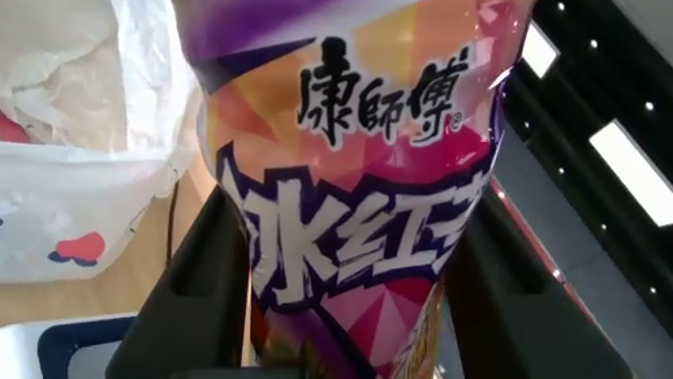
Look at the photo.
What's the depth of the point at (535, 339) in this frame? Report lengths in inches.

2.9 inches

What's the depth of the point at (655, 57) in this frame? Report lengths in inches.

109.1 inches

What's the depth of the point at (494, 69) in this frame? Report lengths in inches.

2.5 inches

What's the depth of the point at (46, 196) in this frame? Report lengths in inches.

7.9 inches

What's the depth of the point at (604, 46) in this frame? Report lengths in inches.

123.2 inches

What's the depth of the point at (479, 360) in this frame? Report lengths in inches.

3.3 inches

